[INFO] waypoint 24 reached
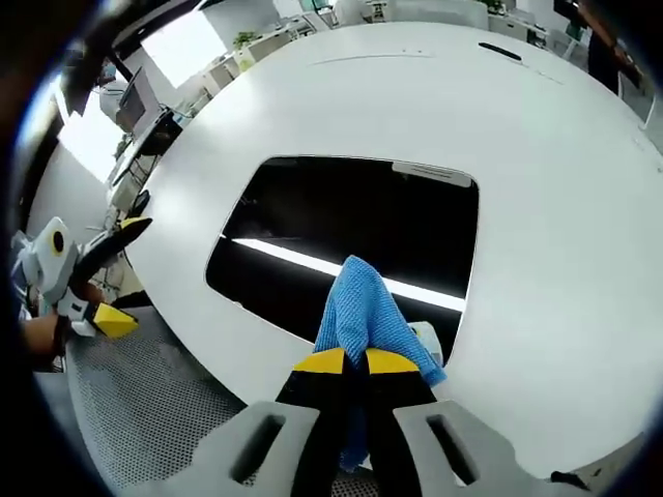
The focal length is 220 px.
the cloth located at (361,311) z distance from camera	10.3 cm
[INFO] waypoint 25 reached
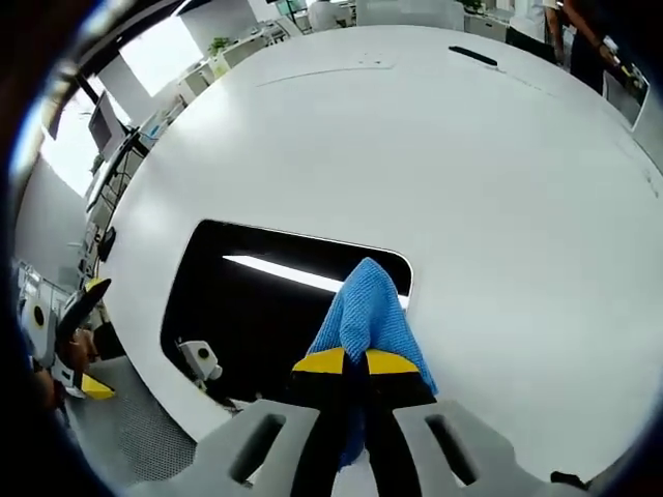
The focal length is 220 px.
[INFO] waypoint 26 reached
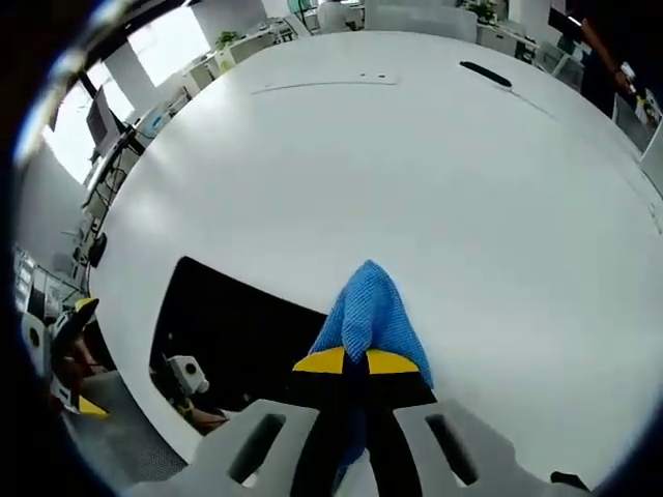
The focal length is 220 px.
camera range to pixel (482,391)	10.4 cm
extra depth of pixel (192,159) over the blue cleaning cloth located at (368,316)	16.9 cm
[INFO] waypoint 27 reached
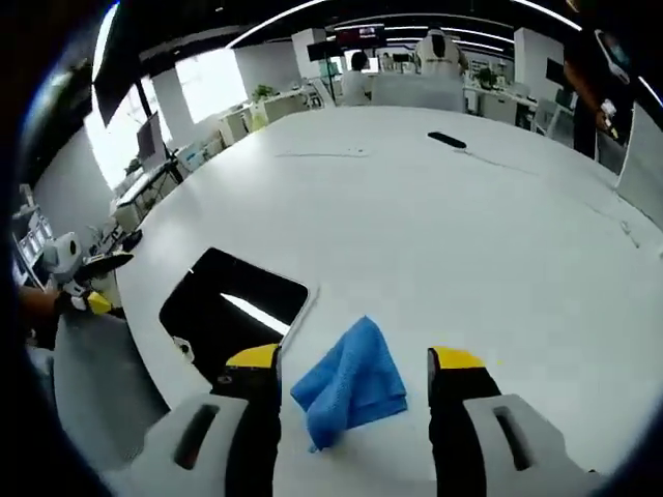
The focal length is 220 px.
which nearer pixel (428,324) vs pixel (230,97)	pixel (428,324)
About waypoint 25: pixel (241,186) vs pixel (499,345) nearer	pixel (499,345)
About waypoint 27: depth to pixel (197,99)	275.9 cm
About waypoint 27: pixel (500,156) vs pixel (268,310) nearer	pixel (268,310)
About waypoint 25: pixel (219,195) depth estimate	21.6 cm
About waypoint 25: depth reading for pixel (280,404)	5.5 cm
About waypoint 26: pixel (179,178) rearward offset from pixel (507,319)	13.8 cm
